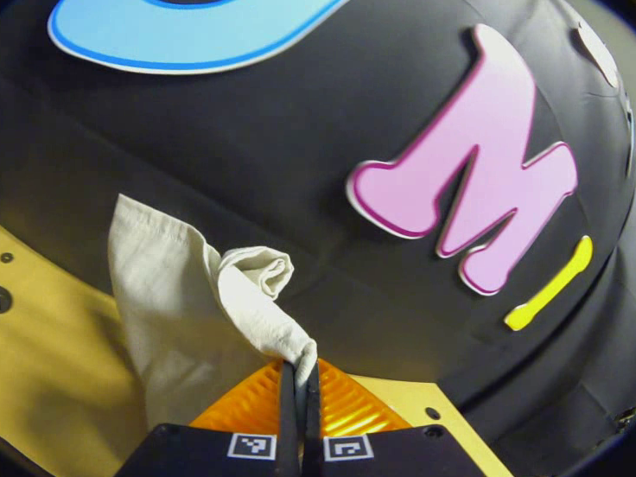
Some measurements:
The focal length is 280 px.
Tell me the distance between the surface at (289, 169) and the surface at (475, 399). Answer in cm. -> Approx. 95.4 centimeters
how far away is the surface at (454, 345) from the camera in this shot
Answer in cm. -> Approx. 48.1 centimeters
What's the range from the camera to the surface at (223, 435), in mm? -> Approx. 57 millimeters
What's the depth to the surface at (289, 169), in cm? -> Approx. 23.1 centimeters
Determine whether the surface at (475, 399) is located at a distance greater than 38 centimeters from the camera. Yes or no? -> Yes
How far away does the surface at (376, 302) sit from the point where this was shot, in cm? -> Approx. 36.0 centimeters
